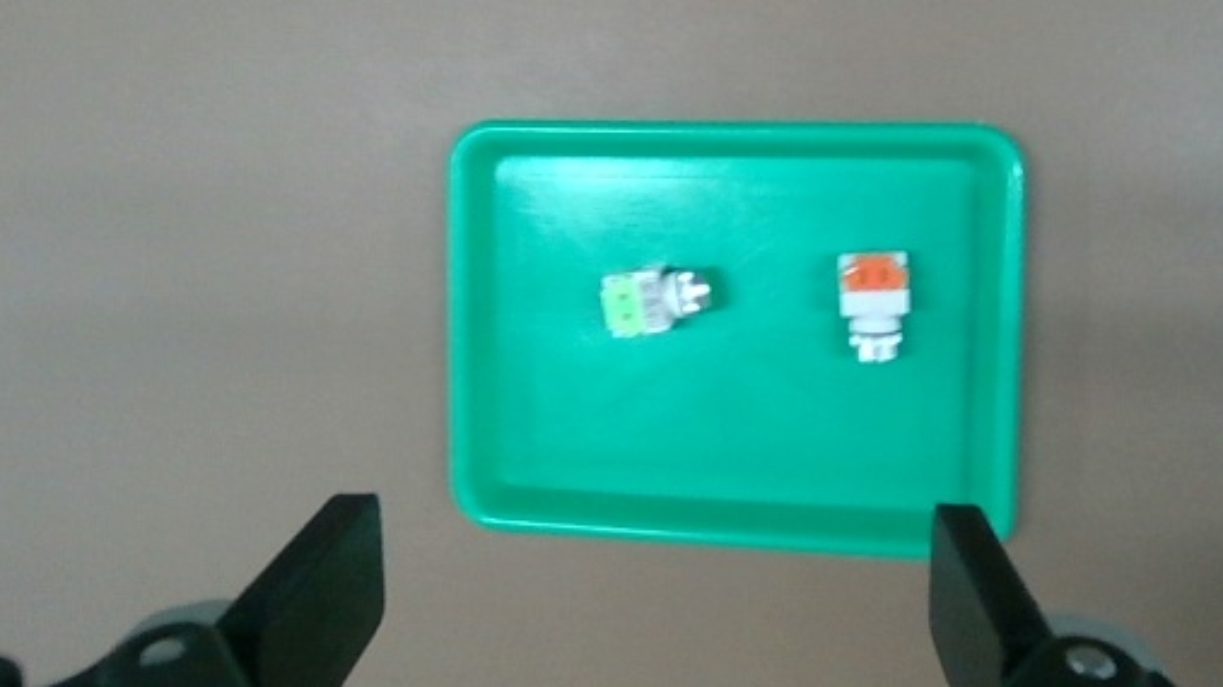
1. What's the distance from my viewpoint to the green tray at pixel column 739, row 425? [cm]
It's 57.5 centimetres away.
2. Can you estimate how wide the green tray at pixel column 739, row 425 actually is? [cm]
My estimate is 33.7 centimetres.
